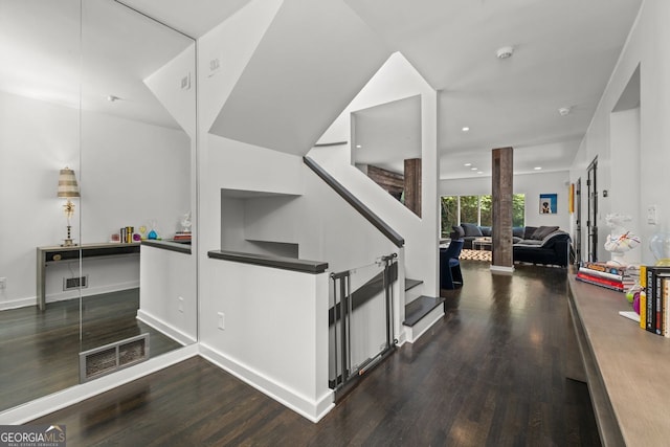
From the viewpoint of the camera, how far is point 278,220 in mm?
4102

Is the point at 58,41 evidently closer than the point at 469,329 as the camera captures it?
Yes

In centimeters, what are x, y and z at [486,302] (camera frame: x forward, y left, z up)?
(444, -219, -114)

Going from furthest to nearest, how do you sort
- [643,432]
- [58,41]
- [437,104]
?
[437,104]
[58,41]
[643,432]

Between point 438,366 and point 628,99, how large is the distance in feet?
11.0

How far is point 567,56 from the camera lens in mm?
3189

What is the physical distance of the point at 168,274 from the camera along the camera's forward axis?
282 centimetres

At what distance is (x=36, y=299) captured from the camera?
6.64 ft

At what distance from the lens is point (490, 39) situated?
2.87m

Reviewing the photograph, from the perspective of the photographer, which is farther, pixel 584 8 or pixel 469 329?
pixel 469 329

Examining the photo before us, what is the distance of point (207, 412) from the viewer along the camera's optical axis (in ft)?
6.41

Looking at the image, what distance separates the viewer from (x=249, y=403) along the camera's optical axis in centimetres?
206

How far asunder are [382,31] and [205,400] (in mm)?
3231

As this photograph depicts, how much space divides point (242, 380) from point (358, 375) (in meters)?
0.89

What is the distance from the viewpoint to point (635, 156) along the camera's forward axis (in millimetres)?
3303

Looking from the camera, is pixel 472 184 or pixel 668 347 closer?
pixel 668 347

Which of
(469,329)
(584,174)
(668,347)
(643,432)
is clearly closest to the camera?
(643,432)

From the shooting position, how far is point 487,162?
9258 mm

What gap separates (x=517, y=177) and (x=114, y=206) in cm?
1288

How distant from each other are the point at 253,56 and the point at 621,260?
2930 mm

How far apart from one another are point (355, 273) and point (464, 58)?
2.57m

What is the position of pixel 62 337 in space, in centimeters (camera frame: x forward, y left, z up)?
(214, 190, -80)

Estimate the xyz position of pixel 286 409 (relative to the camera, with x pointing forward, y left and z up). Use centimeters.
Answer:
(200, 32, -122)
